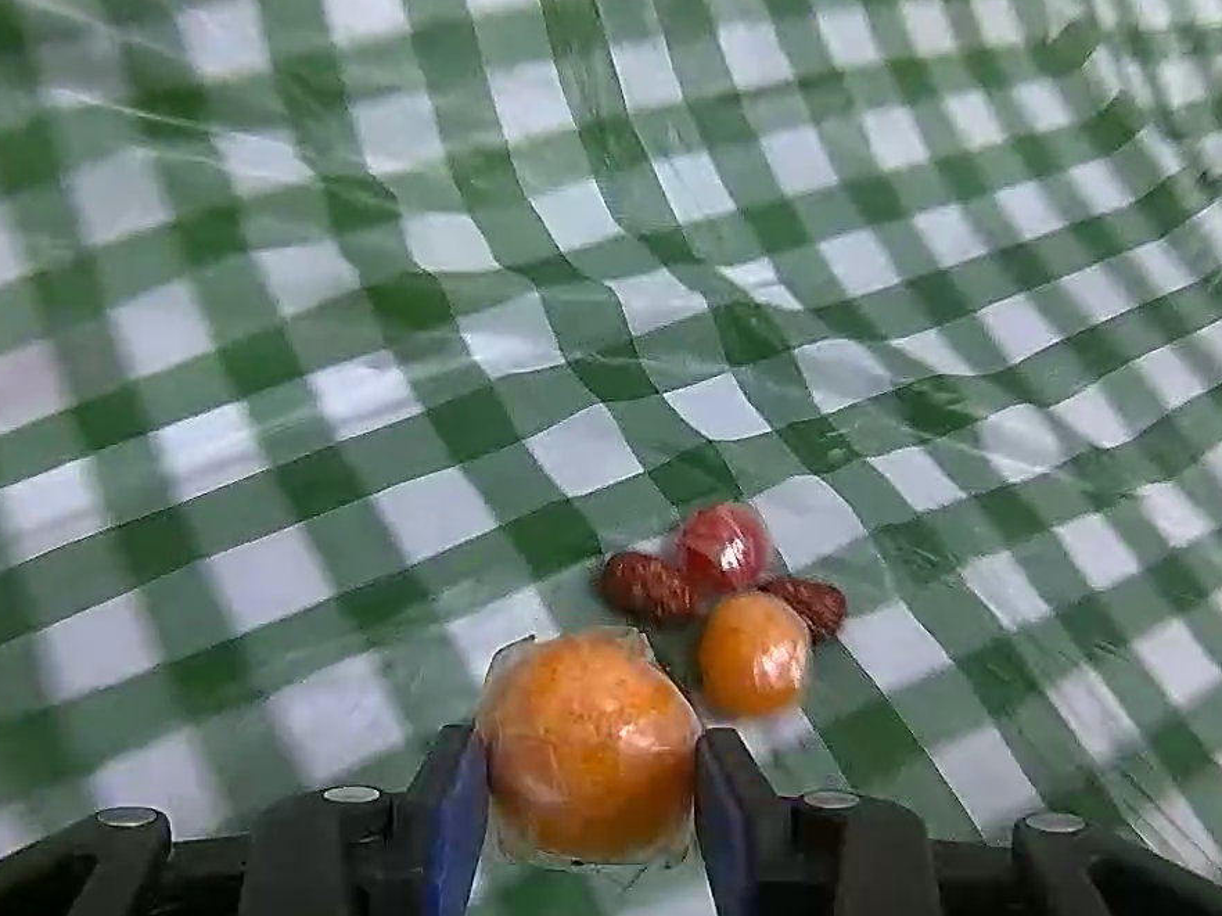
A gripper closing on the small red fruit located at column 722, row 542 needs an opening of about 3.3 centimetres.
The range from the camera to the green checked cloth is 37.0 centimetres.
